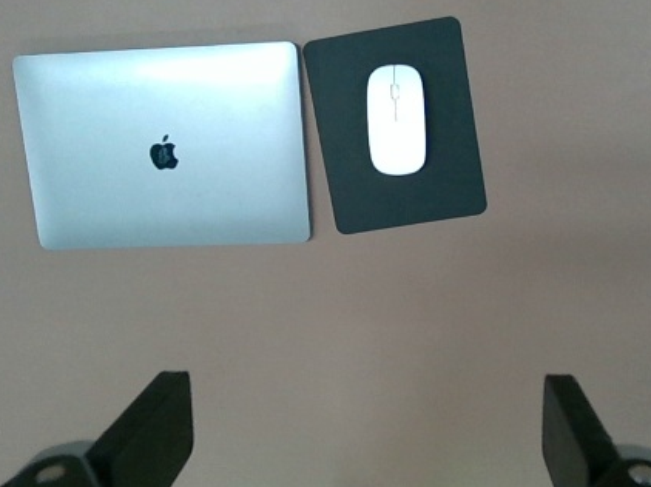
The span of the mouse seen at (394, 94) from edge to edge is 5.8cm.
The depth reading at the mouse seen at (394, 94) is 59.9cm.
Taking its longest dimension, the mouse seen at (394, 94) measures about 11.1cm.
